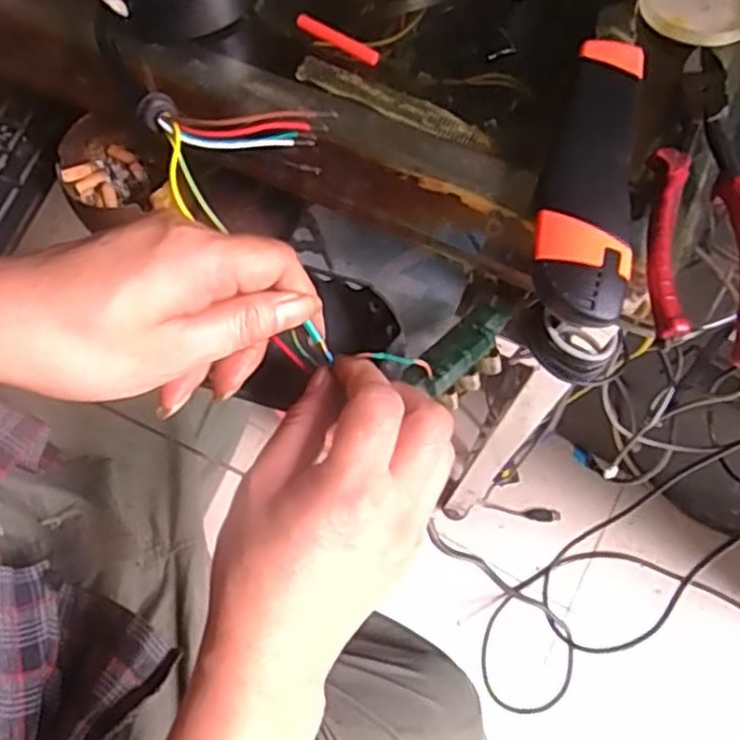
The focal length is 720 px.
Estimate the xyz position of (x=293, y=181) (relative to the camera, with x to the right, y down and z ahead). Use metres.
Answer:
(-0.035, -0.087, 0.329)

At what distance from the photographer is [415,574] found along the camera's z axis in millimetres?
1082

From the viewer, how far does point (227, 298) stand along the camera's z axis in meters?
0.32

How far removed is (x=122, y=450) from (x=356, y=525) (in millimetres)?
319

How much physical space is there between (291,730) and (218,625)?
0.06 meters

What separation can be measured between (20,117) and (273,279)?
0.870 feet

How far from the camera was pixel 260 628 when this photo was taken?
30.2 centimetres

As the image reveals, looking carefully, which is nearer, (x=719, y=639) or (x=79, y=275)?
(x=79, y=275)

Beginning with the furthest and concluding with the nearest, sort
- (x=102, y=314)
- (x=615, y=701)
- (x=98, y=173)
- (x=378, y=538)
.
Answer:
(x=615, y=701) → (x=98, y=173) → (x=378, y=538) → (x=102, y=314)

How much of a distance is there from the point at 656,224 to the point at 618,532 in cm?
89.7

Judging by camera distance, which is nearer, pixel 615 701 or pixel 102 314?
pixel 102 314

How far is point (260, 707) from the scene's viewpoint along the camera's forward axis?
0.30m

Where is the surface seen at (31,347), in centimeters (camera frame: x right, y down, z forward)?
(-13.1, -0.9, 27.7)

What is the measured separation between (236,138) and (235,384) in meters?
0.11

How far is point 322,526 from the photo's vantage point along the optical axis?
0.30 m

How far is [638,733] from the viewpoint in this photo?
1050 mm

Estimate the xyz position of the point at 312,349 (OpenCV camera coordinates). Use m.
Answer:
(-0.029, -0.011, 0.367)

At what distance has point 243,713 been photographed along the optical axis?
299 mm

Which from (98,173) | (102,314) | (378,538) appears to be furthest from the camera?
(98,173)

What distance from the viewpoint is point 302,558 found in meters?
0.30

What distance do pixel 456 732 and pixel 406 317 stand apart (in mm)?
282

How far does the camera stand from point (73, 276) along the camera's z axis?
0.28 meters

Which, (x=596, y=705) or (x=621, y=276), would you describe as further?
(x=596, y=705)
